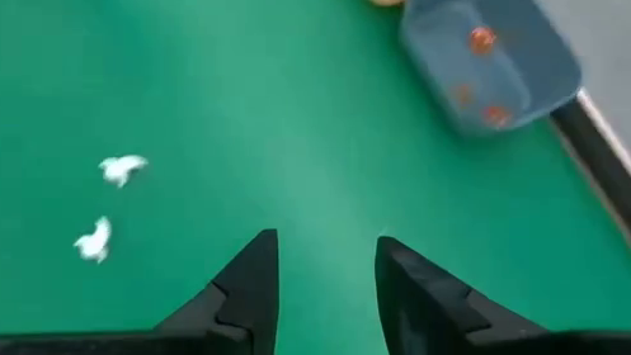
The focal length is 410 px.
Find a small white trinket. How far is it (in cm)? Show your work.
Location: (117, 167)
Edge pixels: (105, 179), (133, 155)
Size in the image = √((133 - 105)² + (179 - 155)²) = 37 px
True size ≈ 3.2 cm
Distance from the camera = focal length × true size / size in the image = 410 × 3.2 / 37 = 35.5 cm
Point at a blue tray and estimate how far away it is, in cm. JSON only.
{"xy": [490, 51], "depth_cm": 39.3}
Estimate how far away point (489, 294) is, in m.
0.350
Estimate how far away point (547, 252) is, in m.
0.358
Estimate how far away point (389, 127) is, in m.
0.383
